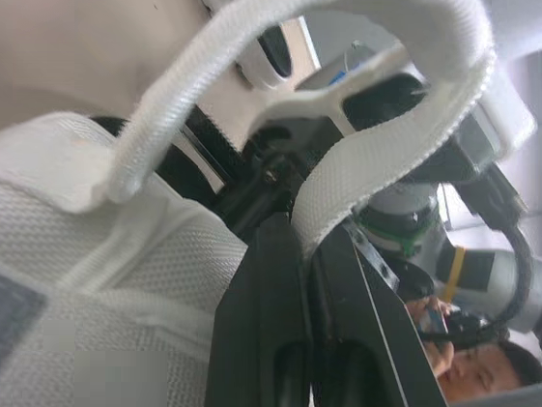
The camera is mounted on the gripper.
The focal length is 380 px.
Measured from the camera, point (x=539, y=313) sits behind the white strap located at (x=376, y=163) by 243mm.
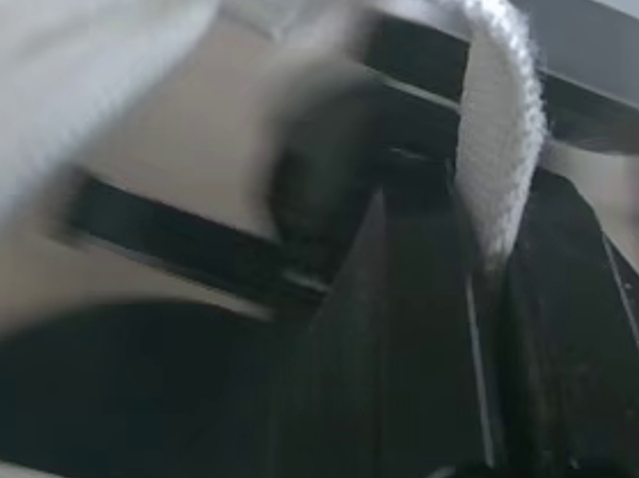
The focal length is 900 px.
Measured from the camera, point (x=138, y=206) sits behind point (x=470, y=161) by 80mm.
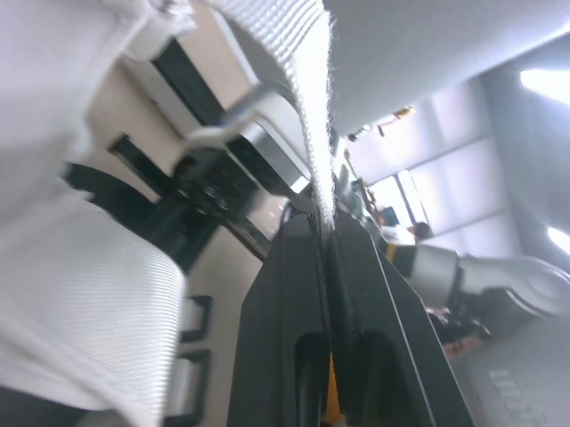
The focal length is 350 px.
Measured from the camera, point (x=151, y=63) sits behind point (x=162, y=233) by 145mm.
